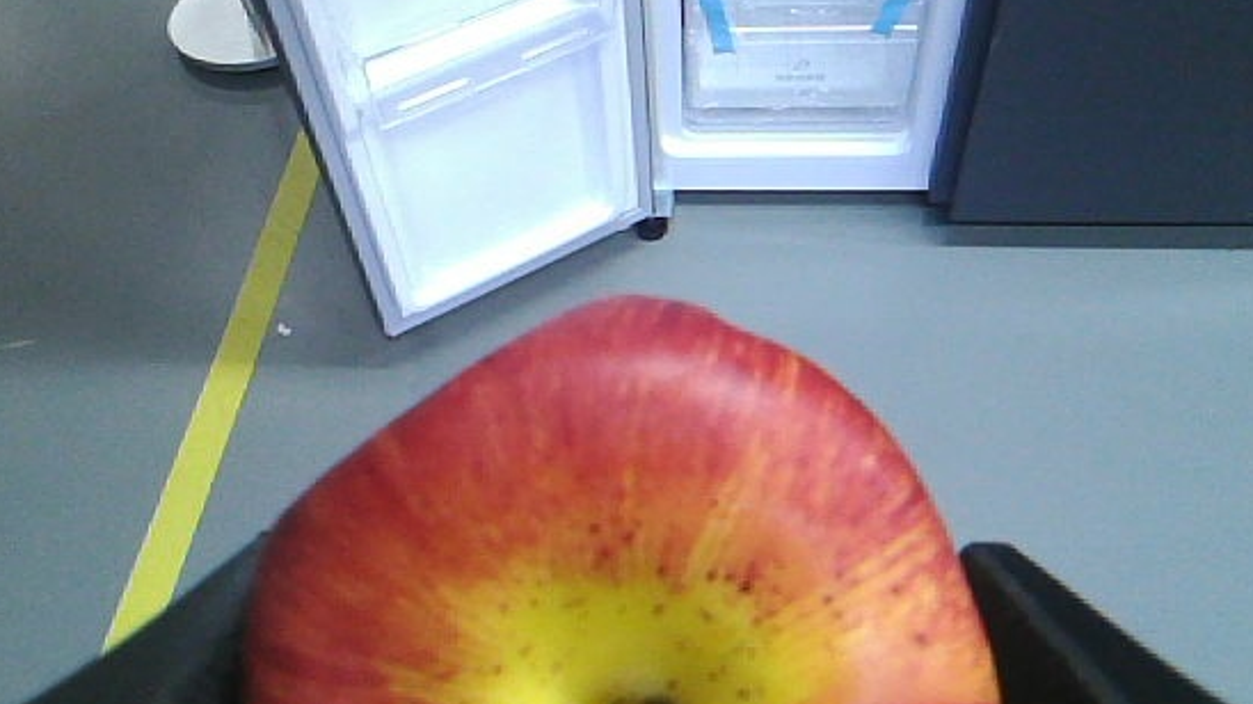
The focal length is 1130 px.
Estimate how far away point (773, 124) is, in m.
1.50
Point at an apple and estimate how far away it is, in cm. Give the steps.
Pixel: (616, 645)
Edge pixels: (249, 611), (972, 606)
Apparent size = √((972 − 249)² + (611 − 606)²) = 723 px
Actual size ≈ 6.3 cm
Distance = focal length × actual size / apparent size = 1130 × 6.3 / 723 = 9.8 cm
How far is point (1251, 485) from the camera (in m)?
1.24
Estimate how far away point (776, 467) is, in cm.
9.7
